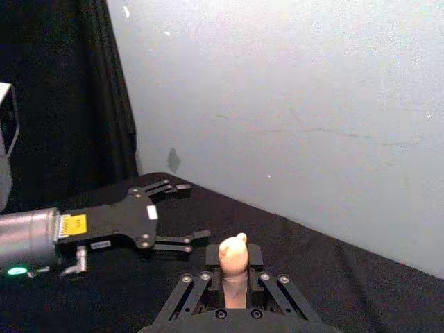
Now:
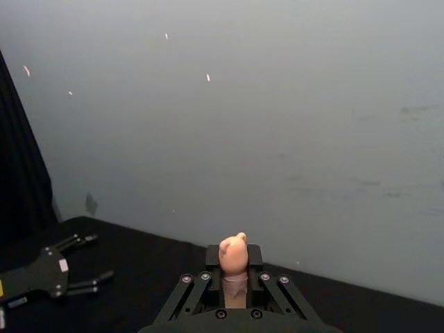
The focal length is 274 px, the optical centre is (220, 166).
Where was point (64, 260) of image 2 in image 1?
[152, 207]
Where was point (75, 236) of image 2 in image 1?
[166, 182]
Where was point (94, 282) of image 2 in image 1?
[186, 240]
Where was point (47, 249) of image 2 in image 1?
[135, 190]
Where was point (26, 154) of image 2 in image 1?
[116, 101]
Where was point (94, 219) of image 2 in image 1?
[174, 176]
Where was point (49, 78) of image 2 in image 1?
[147, 17]
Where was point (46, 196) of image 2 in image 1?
[131, 147]
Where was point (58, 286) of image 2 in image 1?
[145, 236]
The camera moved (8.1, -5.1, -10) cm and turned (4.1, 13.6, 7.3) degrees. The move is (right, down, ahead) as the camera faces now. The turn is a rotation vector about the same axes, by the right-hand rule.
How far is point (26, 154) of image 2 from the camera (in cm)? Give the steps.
Match in image 1: (116, 101)
Lens distortion: small
Without the rotation = (116, 101) rotated by (-4.1, -13.6, -7.3) degrees = (27, 134)
Disparity in y = 134 − 154 = -20 px
Pixels from centre = 134 − 166 = -32 px
Depth = (focal length × move down − pixels from centre × move ahead) / disparity = (274 × (-5.1) − (-32) × (-10)) / (-20) = (-1397.4 − 320) / (-20) = -1717.4 / (-20) = 85.9 cm
